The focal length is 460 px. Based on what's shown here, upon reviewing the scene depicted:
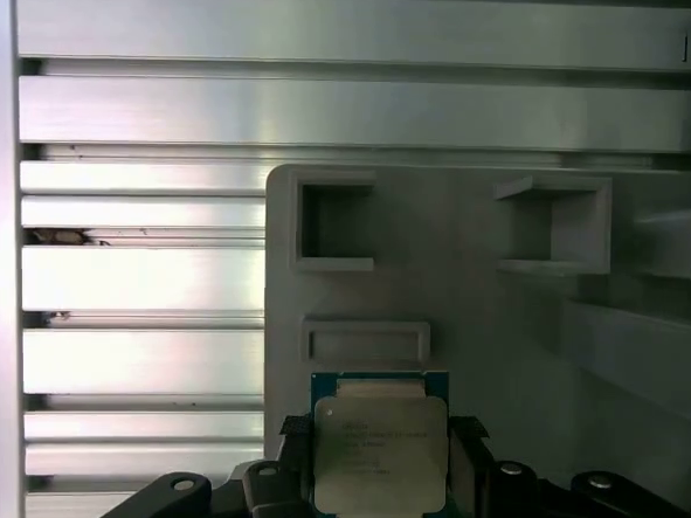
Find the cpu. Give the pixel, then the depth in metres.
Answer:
(379, 458), 0.142 metres

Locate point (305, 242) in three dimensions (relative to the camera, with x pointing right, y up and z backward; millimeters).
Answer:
(-16, 7, -187)

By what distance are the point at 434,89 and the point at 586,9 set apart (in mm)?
84

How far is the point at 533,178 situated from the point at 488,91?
6.5cm

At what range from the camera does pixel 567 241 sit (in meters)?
0.20

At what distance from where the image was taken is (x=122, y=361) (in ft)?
0.73

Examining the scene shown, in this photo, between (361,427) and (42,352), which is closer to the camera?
(361,427)

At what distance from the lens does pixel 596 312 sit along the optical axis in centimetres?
19.3

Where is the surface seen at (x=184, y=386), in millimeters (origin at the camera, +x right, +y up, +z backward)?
(-77, -61, -223)

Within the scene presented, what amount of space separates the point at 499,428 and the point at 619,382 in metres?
0.06

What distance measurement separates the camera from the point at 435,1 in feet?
0.72

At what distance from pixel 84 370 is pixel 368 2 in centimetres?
22.2

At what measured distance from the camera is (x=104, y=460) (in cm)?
22.4

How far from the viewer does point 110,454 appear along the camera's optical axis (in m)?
0.22

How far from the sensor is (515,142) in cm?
22.2

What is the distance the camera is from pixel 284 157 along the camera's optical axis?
0.724 ft
